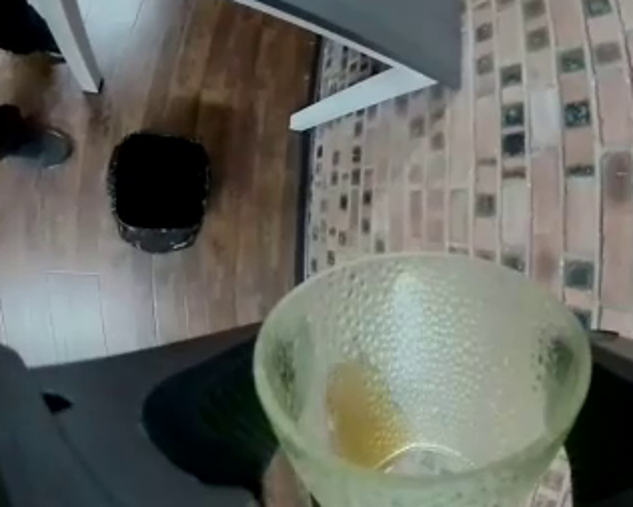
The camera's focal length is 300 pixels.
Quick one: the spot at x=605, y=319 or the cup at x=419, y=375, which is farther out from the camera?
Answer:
the spot at x=605, y=319
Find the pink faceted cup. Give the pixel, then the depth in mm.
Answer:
The camera can't see the pink faceted cup from here.
